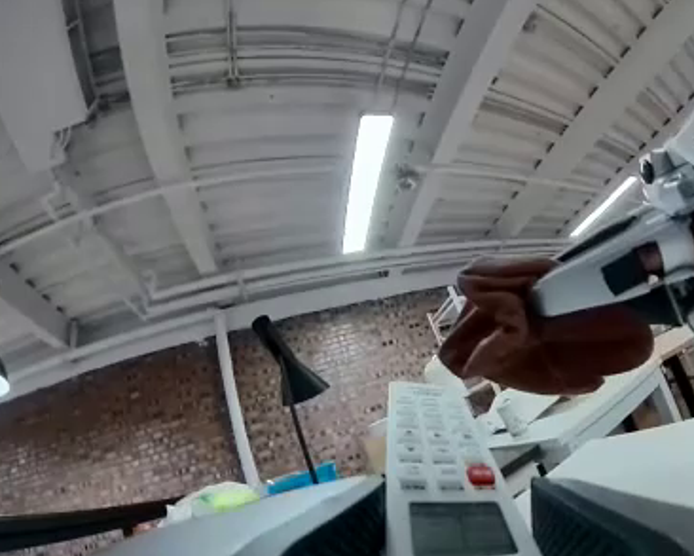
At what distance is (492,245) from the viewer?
334.7 centimetres

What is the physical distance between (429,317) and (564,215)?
2850 millimetres

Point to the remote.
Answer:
[448, 498]

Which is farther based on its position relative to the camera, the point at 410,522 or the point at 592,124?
the point at 592,124

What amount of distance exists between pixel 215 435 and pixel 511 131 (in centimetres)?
388.4

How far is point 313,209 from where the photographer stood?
2.811 m

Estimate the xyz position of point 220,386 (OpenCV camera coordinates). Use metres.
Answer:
(-1.222, 0.945, 2.635)

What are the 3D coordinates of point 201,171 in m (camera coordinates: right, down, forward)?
(-1.101, -0.800, 2.208)

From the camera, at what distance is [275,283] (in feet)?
9.418

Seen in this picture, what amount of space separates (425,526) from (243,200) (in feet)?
8.922

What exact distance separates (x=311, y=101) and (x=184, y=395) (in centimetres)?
261.4

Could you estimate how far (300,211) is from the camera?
2794 mm

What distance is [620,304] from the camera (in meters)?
0.121

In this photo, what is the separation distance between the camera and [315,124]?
7.011ft

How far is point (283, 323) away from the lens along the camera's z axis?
9.934ft

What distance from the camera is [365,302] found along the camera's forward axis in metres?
3.238

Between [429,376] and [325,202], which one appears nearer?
[429,376]

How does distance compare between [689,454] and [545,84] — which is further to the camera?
[545,84]
